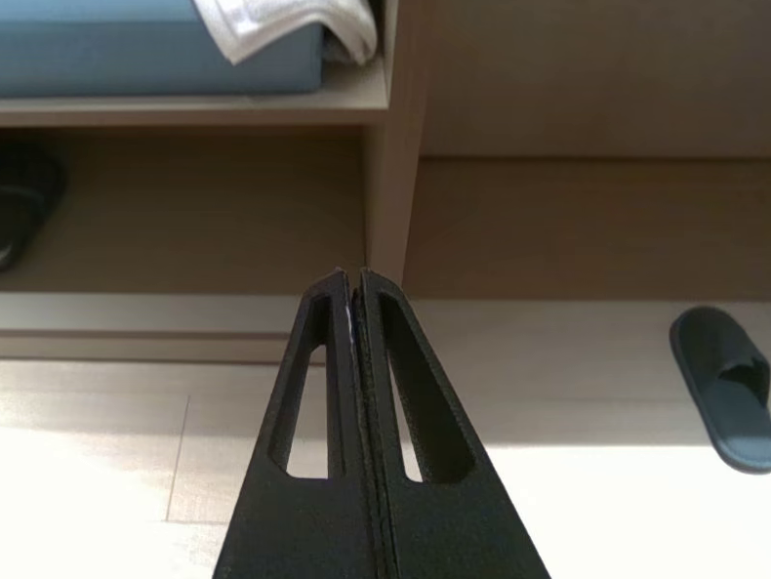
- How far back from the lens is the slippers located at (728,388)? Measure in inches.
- ~35.1 in.
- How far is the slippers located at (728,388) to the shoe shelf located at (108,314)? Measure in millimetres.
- ~893 mm.
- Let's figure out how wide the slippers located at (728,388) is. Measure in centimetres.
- ~10.4 cm.
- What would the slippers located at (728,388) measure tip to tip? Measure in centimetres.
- ~26.7 cm.
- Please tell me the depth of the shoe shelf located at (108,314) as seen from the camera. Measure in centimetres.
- ~94.6 cm.
